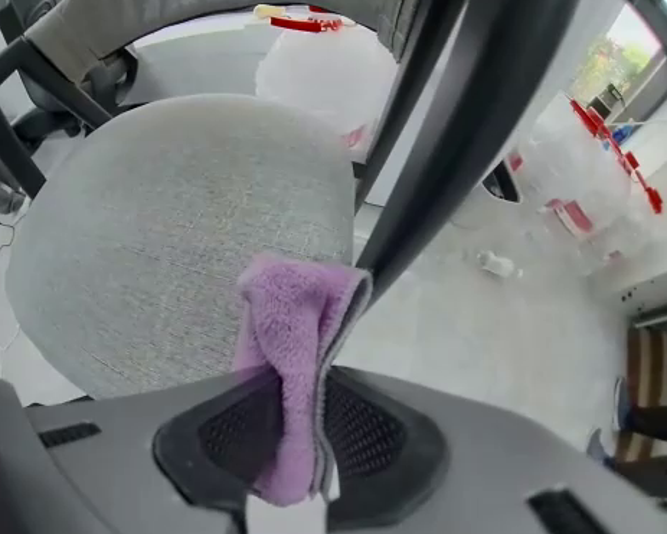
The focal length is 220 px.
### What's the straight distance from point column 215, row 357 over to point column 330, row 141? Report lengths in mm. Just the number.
214

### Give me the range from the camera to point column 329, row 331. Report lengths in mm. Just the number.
102

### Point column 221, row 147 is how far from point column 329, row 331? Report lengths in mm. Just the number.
198

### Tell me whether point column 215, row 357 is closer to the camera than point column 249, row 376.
no

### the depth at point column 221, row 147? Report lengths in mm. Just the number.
177

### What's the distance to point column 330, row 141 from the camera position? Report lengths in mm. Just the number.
200

